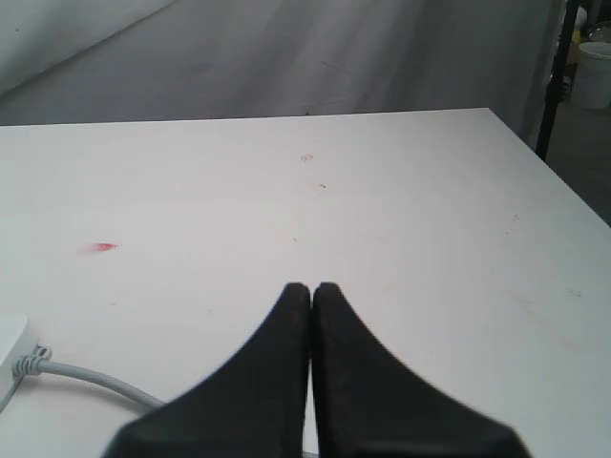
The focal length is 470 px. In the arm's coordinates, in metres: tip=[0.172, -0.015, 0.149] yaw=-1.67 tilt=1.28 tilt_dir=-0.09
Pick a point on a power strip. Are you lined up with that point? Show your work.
Power strip: pixel (17, 338)
Going straight down, the gripper lands: below the image
Offset right in the image ≈ -0.185 m
Offset up in the image ≈ 0.117 m
Image right, in the arm's axes = (cos(yaw), sin(yaw)) = (cos(-1.67), sin(-1.67)) = (-0.099, -0.995)
Image up, in the arm's axes = (-sin(yaw), cos(yaw)) = (0.995, -0.099)
Move = offset right × image right + offset up × image up = -0.185 × (-0.099, -0.995) + 0.117 × (0.995, -0.099) = (0.135, 0.172) m
Target = tip + move = (0.172, -0.015) + (0.135, 0.172) = (0.307, 0.157) m
Distance to move = √(0.135² + 0.172²) = 0.219 m
Lined up (within 0.02 m)? 0.219 ≥ 0.02, so no
